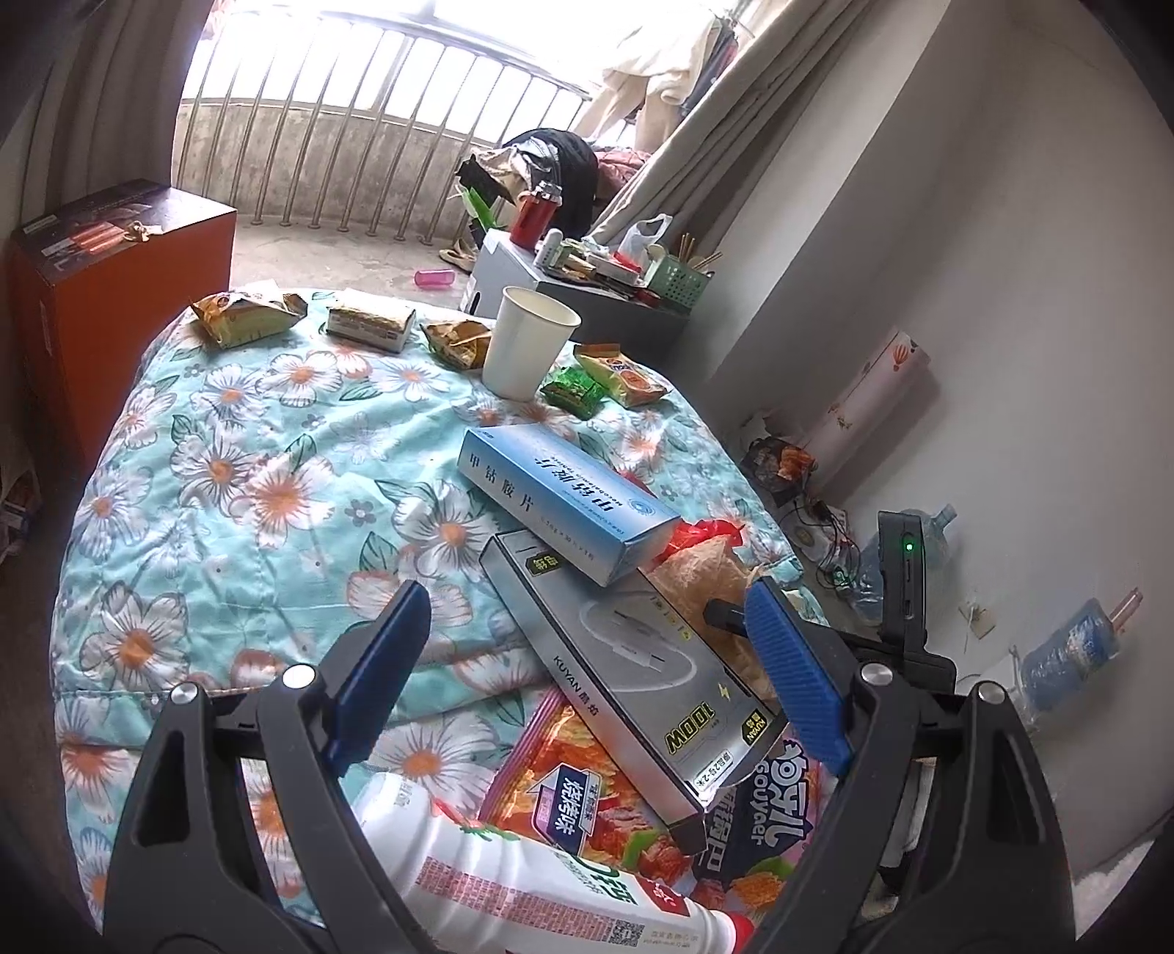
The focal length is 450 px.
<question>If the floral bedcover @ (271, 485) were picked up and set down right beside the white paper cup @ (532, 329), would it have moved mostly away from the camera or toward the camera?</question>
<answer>away from the camera</answer>
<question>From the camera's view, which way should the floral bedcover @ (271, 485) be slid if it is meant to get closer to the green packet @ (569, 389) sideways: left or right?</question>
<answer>right</answer>
